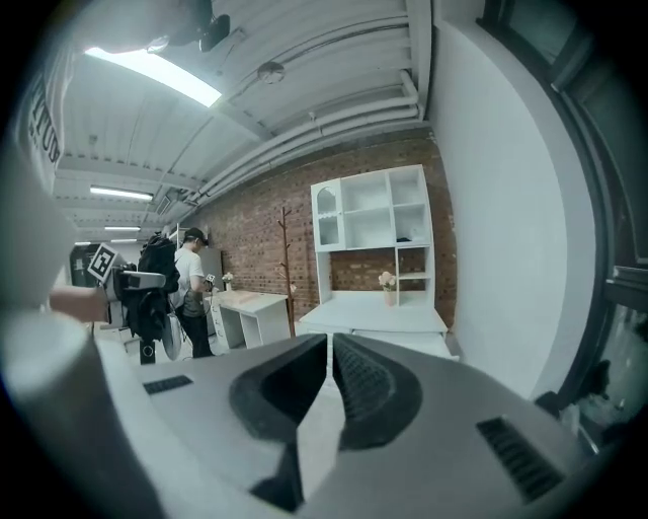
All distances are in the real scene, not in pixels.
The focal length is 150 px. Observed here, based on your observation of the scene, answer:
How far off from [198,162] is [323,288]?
9.444 ft

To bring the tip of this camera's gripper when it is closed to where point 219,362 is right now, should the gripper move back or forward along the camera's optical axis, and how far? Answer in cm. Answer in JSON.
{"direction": "back", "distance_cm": 5.1}

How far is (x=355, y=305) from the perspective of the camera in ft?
4.373

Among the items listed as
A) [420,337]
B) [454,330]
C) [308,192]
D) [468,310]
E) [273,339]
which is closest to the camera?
[420,337]

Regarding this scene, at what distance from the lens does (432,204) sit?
1.265 m

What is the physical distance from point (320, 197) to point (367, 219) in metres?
0.494

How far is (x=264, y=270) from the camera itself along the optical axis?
6.934ft

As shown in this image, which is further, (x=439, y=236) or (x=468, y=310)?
(x=439, y=236)

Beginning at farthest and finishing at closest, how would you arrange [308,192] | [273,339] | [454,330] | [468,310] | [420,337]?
[308,192], [273,339], [454,330], [468,310], [420,337]

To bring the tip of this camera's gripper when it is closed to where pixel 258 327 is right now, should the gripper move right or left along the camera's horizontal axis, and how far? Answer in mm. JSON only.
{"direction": "left", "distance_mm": 718}

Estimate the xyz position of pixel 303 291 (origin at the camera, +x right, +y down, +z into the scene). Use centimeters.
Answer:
(-32.1, 40.5, 187.4)

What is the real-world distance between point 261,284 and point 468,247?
2475 mm

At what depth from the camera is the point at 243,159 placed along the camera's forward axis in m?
1.609

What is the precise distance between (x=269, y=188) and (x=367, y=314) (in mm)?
2046

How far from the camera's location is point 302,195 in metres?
1.800

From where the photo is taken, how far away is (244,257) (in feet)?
7.496

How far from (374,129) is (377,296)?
183.2cm

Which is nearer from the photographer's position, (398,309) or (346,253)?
(398,309)

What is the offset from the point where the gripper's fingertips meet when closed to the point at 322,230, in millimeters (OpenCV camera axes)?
(-52, -313, 1271)

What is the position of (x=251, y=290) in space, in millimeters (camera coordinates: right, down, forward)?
(-1235, 501, 2267)

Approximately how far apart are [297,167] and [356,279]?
1598mm

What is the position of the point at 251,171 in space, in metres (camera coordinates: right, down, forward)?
(-1.128, -1.274, 1.918)

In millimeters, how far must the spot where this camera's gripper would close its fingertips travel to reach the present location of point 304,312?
1920

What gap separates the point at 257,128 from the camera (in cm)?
144.0

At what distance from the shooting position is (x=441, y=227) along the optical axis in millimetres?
1249

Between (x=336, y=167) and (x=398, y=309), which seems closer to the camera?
(x=398, y=309)

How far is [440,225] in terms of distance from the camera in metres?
1.251
